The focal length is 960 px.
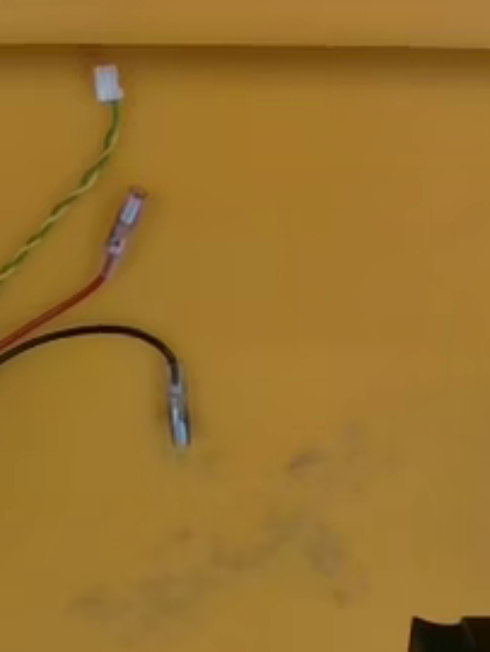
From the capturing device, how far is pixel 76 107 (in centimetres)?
21.8

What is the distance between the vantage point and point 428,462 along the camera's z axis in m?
0.26

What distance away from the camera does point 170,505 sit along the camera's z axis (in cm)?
26.0

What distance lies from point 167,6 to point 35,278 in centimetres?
10.3

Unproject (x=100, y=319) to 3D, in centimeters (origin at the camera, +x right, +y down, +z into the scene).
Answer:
(-3.6, -0.2, 23.9)

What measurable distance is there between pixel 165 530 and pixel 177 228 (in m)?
0.08

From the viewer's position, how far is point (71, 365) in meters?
0.24

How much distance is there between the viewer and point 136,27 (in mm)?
150

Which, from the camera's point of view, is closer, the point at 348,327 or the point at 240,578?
the point at 348,327

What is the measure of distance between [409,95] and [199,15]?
82 mm

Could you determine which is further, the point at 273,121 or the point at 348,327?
the point at 348,327

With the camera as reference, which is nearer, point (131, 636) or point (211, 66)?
point (211, 66)

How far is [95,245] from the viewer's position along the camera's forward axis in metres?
0.23

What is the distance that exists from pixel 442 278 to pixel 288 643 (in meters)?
0.11

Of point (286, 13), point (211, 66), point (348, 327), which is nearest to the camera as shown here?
point (286, 13)

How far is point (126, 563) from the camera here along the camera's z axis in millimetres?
267

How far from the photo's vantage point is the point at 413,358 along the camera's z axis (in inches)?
9.60

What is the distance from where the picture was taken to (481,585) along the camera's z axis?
0.27 metres

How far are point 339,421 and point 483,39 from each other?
12.2cm

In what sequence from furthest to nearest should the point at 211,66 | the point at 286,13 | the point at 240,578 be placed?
1. the point at 240,578
2. the point at 211,66
3. the point at 286,13

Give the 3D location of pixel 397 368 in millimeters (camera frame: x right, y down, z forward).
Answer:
(38, 10, 245)

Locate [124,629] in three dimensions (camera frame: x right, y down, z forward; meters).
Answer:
(-0.034, 0.082, 0.276)

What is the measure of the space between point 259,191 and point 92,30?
0.08 metres
